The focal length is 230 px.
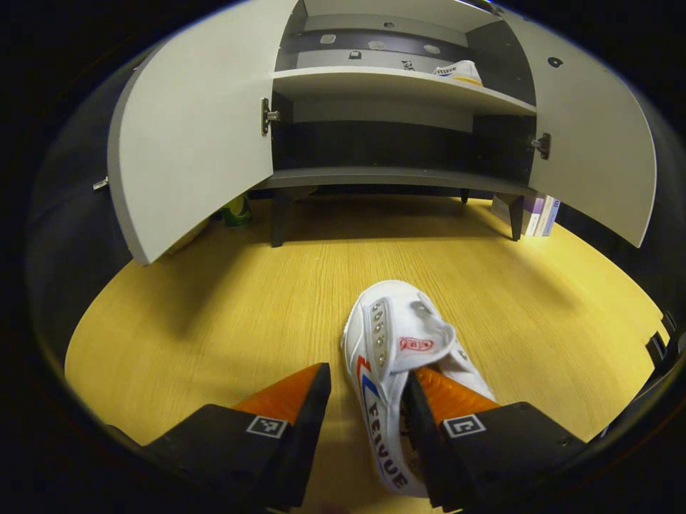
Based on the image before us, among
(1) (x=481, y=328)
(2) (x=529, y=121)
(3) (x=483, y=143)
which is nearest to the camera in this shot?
(1) (x=481, y=328)

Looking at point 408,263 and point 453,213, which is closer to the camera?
point 408,263

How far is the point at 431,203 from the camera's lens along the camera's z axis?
0.553 meters

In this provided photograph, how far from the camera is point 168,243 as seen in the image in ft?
0.383

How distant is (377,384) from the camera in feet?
0.393

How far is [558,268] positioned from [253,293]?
1.686 feet

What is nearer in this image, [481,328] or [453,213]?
[481,328]

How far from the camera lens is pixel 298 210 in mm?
528

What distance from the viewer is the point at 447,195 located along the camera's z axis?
61.3cm

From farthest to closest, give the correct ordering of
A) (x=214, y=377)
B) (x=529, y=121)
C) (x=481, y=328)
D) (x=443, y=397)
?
(x=529, y=121) → (x=481, y=328) → (x=214, y=377) → (x=443, y=397)

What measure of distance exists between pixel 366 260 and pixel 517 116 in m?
0.475

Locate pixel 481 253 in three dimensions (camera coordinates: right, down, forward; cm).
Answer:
(23.6, -0.8, 33.8)

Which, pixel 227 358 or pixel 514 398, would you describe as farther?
pixel 227 358

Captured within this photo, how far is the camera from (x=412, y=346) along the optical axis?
0.134 meters

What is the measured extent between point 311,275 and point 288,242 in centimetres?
11.5

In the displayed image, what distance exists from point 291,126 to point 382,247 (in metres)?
0.414

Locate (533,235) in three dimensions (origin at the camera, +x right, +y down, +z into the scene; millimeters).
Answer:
(436, -58, 391)

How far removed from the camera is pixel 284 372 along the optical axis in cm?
18.2

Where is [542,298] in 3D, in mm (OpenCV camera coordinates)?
(283, 67, 229)

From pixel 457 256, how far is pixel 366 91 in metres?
0.422

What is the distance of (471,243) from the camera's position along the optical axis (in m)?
0.369

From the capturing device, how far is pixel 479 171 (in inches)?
15.69

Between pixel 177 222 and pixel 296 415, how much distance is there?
0.148 metres
